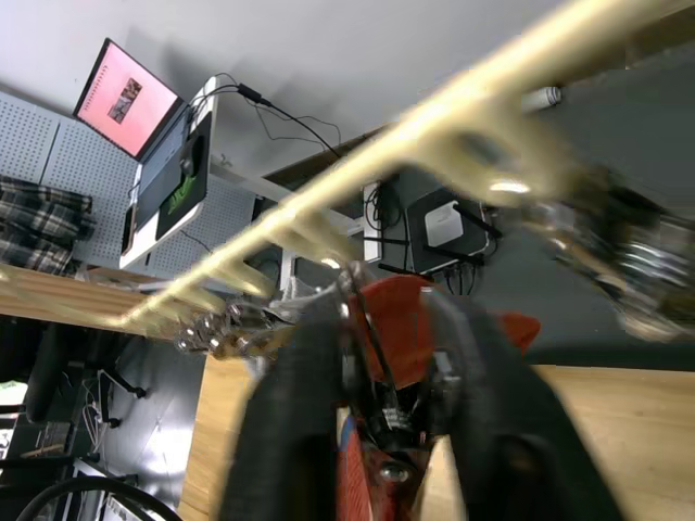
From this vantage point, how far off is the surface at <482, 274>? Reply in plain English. Maybe 105.4 centimeters.
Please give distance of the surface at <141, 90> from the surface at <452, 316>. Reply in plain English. I'd say 130.3 centimeters.
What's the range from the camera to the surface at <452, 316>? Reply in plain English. Around 8.5 centimeters.
